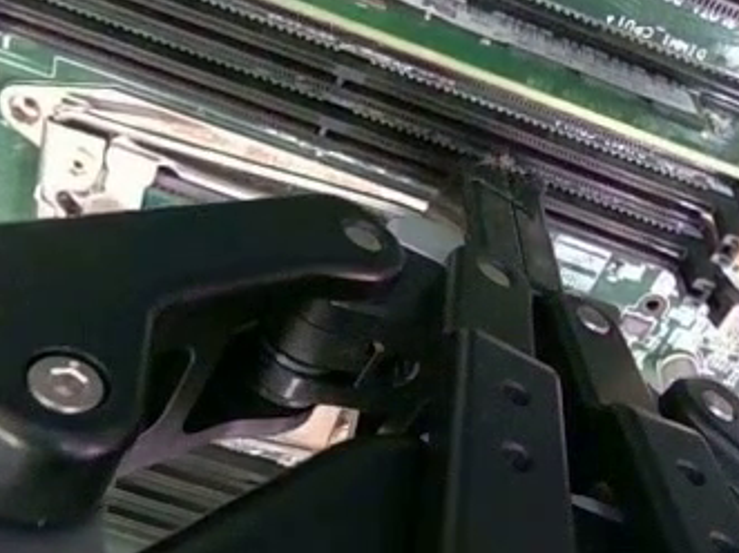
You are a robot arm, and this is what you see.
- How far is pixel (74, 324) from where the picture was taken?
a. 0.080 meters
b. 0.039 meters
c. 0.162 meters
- a. 0.080 meters
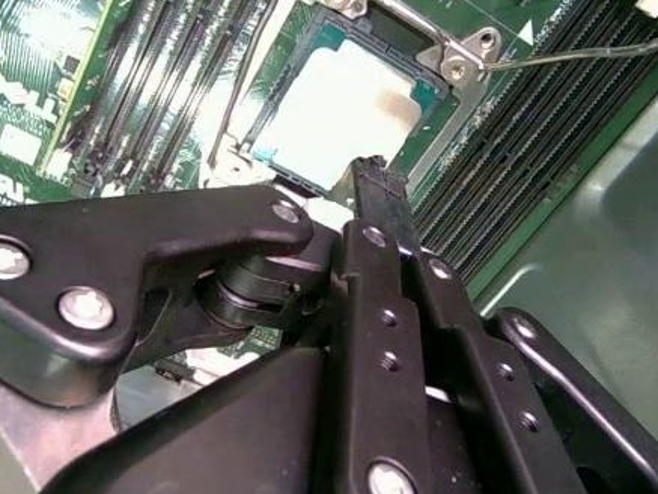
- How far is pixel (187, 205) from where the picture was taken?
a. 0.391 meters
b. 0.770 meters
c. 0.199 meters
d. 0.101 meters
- d. 0.101 meters
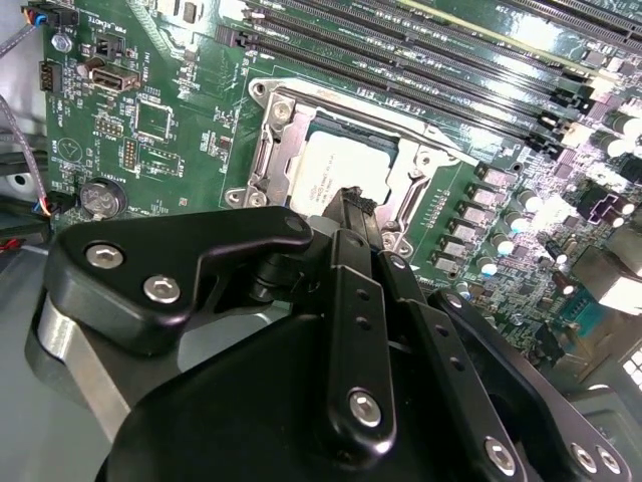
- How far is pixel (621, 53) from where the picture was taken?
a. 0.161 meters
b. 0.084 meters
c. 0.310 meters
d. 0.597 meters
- a. 0.161 meters
